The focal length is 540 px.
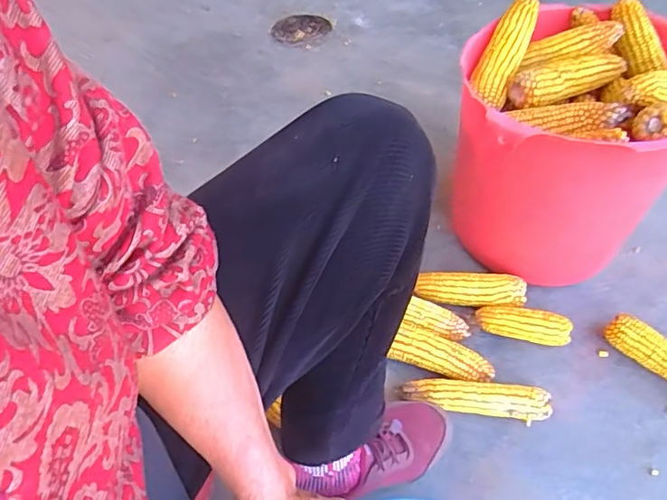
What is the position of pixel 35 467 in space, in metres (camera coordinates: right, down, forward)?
(-0.099, 0.072, 0.180)

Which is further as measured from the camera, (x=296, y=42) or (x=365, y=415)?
(x=296, y=42)

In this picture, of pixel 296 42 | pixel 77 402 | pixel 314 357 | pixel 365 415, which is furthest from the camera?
pixel 296 42

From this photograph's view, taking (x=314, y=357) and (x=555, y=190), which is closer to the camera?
(x=314, y=357)

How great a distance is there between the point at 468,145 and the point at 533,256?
8.44 inches

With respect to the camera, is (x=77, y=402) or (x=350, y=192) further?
(x=350, y=192)

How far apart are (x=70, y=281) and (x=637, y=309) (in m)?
0.83

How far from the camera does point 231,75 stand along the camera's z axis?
1256mm

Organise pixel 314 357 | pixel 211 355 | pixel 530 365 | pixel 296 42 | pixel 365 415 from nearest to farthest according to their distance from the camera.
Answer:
1. pixel 211 355
2. pixel 314 357
3. pixel 365 415
4. pixel 530 365
5. pixel 296 42

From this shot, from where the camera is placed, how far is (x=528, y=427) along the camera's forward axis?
28.01 inches

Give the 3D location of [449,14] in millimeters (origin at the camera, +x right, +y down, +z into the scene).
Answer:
(307, -623, 1428)

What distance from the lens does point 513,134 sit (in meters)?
0.62

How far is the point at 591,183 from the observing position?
645mm

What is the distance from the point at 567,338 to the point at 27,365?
0.73 meters

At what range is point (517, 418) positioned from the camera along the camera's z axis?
707mm

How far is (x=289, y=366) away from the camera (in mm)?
392

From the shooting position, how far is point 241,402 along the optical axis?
1.156 feet

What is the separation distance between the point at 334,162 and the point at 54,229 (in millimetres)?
192

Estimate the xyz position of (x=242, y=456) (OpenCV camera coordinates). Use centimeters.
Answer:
(-5.9, 13.5, 35.3)

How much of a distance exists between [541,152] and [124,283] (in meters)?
0.51

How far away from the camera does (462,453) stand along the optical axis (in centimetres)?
68.3

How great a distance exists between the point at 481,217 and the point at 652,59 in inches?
12.48

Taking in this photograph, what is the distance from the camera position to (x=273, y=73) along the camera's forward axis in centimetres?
124.5
